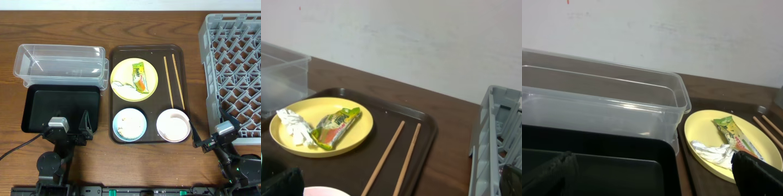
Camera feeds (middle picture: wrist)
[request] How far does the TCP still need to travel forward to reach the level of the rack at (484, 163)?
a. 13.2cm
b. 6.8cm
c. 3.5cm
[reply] a
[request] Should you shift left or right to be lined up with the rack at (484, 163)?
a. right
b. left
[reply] a
